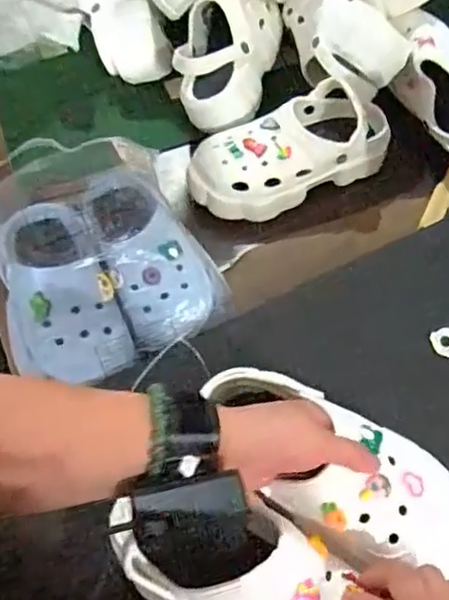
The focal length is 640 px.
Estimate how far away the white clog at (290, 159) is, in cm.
82.6
